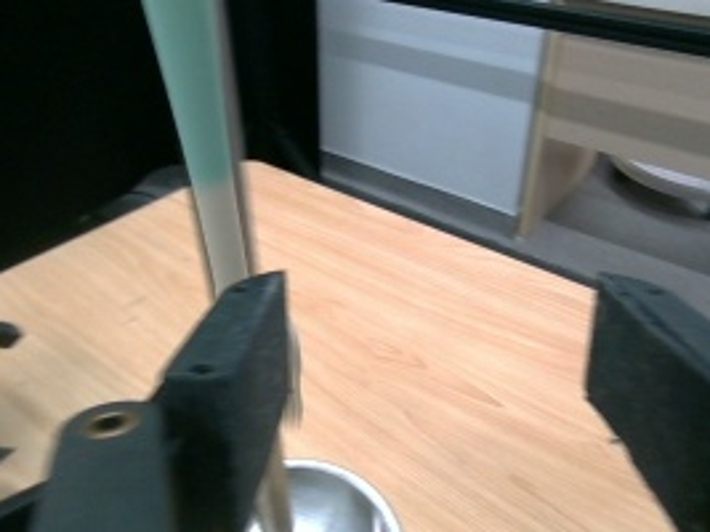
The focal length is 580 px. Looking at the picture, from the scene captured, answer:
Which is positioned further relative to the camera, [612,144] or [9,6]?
[612,144]

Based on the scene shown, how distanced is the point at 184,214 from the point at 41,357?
0.789 ft

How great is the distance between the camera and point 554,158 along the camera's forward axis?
1.712m

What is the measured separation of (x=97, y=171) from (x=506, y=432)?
137.9cm

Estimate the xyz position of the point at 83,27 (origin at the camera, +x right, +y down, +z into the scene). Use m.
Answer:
(-0.614, -0.541, 1.353)

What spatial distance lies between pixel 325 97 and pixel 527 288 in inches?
59.72

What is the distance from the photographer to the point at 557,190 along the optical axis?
1.862m

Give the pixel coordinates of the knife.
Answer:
[200,129]

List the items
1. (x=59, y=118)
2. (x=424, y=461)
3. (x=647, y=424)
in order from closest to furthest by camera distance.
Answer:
(x=647, y=424)
(x=424, y=461)
(x=59, y=118)

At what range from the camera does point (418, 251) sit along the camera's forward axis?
62.2cm

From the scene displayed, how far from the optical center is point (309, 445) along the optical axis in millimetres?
421

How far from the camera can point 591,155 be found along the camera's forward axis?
6.718 ft

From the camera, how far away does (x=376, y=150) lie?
1931 millimetres

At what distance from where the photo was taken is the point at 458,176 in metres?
1.781

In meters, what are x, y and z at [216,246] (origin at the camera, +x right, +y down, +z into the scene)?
(-0.047, -0.007, 0.203)

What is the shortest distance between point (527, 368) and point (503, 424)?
67 millimetres

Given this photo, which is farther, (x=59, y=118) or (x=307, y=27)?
(x=307, y=27)

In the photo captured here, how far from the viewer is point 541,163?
1.647 m
